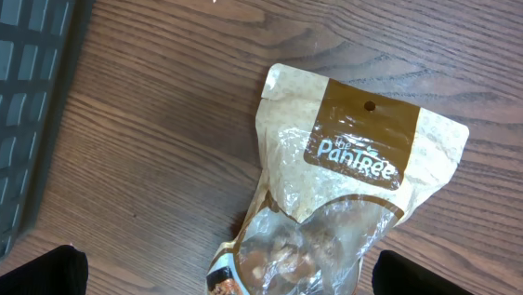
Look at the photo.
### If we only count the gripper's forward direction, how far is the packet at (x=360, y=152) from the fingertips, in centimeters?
12.1

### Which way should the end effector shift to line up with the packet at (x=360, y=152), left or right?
right

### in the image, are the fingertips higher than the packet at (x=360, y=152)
no

